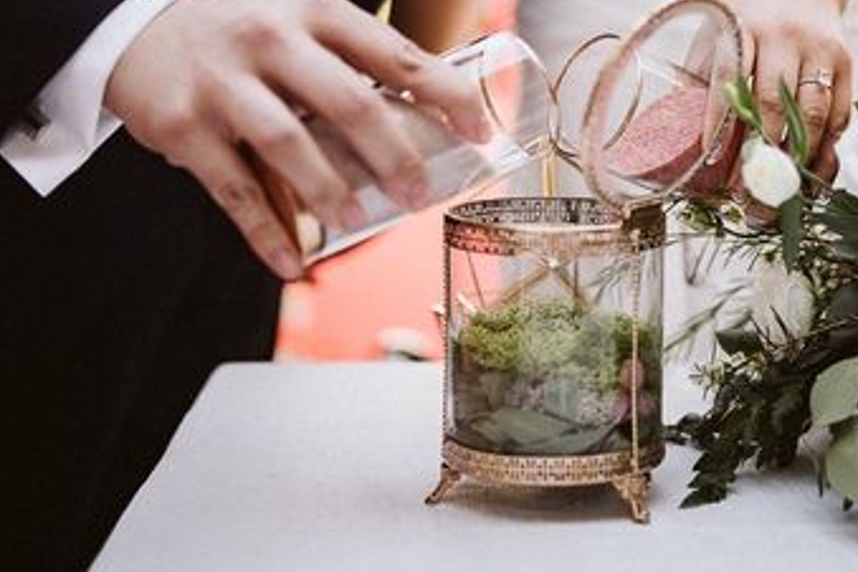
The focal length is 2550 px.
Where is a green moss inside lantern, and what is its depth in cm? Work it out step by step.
Pixel: (555, 380)
Opposite edges: (454, 378), (659, 380)
Apparent size = √((659 - 454)² + (380 - 378)²) = 205 px
True size ≈ 8.3 cm
Distance = focal length × true size / apparent size = 2550 × 8.3 / 205 = 103.2 cm
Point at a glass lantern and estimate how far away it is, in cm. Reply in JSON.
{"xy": [583, 269], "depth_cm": 104.4}
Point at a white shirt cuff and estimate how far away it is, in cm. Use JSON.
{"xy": [84, 89], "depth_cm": 98.3}
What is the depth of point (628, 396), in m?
1.035
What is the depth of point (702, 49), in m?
1.059
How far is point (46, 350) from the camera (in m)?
1.304
